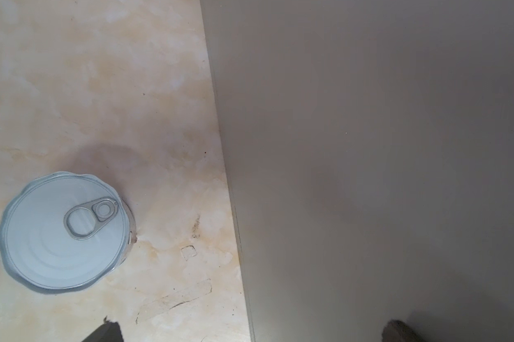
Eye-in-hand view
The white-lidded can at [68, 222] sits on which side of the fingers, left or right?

Left

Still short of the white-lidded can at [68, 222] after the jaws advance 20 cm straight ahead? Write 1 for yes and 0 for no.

0

